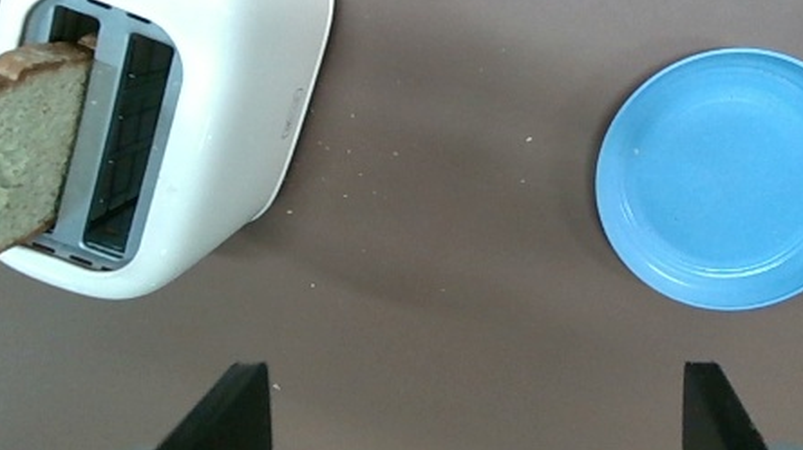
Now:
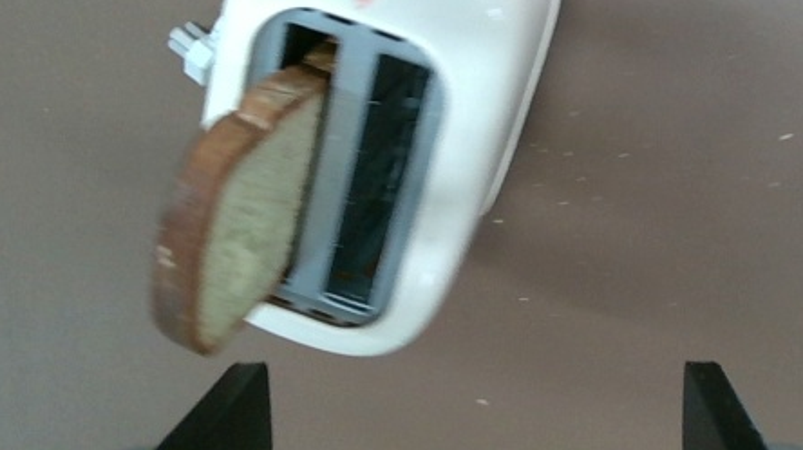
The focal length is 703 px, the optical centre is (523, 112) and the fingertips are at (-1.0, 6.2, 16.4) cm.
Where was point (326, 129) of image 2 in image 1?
[88, 95]
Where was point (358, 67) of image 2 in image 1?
[115, 44]
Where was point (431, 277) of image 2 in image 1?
[175, 226]
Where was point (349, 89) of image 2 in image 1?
[108, 62]
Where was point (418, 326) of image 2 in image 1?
[167, 272]
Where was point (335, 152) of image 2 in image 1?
[95, 115]
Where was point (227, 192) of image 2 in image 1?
out of view
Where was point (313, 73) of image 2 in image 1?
[80, 48]
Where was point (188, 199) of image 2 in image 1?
out of view
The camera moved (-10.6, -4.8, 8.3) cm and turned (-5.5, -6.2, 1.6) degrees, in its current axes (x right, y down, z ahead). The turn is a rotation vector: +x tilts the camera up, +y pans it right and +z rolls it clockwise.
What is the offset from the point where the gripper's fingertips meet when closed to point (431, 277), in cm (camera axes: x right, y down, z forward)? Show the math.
In image 1: (175, 226)
Lens distortion: small
With the camera's turn undone = (175, 226) rotated by (5.5, 6.2, -1.6) degrees = (271, 162)
Disparity in x = 271 - 431 = -160 px
Pixels from centre = 271 - 523 = -252 px
Depth = (focal length * move right - pixels from centre * move ahead) / disparity = (703 * (-10.6) - (-252) * 8.3) / (-160) = (-7451.8 - (-2091.6)) / (-160) = -5360.2 / (-160) = 33.5 cm
Right of the camera = (x - centre x) * depth / focal length = (431 - 523) * 33.5 / 703 = -4.4 cm
Down from the camera = (y - centre y) * depth / focal length = (277 - 112) * 33.5 / 703 = 7.9 cm
Offset = (right, down, depth) - fingertips = (-4.4, 7.9, 33.5) - (-1.0, 6.2, 16.4) = (-3.4, 1.7, 17.1) cm
Is that point where the fingertips would close? no
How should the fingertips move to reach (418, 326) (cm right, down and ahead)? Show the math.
In image 1: (167, 272)
Lens distortion: small
With the camera's turn undone = (167, 272) rotated by (5.5, 6.2, -1.6) degrees = (266, 205)
Disparity in x = 266 - 418 = -152 px
Pixels from centre = 266 - 523 = -257 px
Depth = (focal length * move right - pixels from centre * move ahead) / disparity = (703 * (-10.6) - (-257) * 8.3) / (-152) = (-7451.8 - (-2133.1)) / (-152) = -5318.7 / (-152) = 35.0 cm
Right of the camera = (x - centre x) * depth / focal length = (418 - 523) * 35.0 / 703 = -5.2 cm
Down from the camera = (y - centre y) * depth / focal length = (326 - 112) * 35.0 / 703 = 10.7 cm
Offset = (right, down, depth) - fingertips = (-5.2, 10.7, 35.0) - (-1.0, 6.2, 16.4) = (-4.2, 4.5, 18.6) cm
Is that point where the fingertips would close? no
